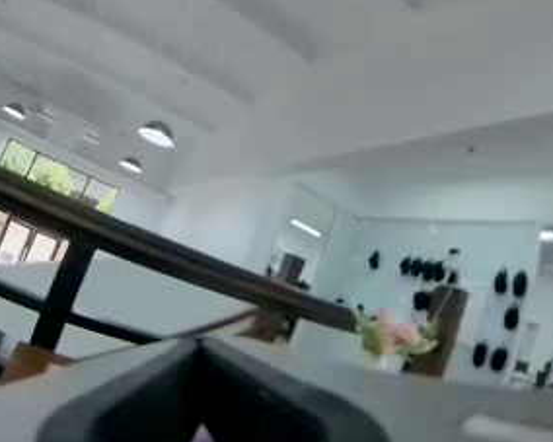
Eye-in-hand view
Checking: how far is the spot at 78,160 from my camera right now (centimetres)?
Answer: 516 centimetres
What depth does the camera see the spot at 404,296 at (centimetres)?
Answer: 445 centimetres
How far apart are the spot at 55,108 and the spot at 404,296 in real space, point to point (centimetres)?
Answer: 731 centimetres
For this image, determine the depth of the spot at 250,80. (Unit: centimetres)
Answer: 441 centimetres
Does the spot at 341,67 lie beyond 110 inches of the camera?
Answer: yes
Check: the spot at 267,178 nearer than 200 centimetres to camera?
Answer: no
